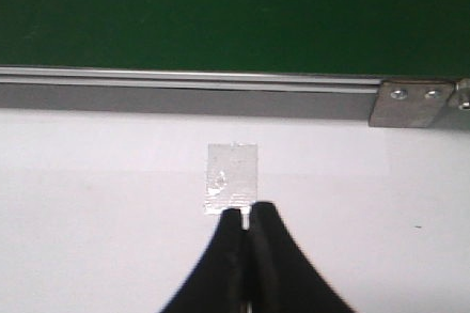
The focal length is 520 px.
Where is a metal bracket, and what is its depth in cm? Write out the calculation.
Location: (411, 104)
Edges: (375, 104), (445, 104)
Apparent span = 445 - 375 = 70 px
Real span ≈ 3.4 cm
Depth = focal length · real span / apparent span = 520 · 3.4 / 70 = 25.3 cm
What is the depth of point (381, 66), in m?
0.248
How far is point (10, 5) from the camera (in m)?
0.279
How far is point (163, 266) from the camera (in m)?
0.296
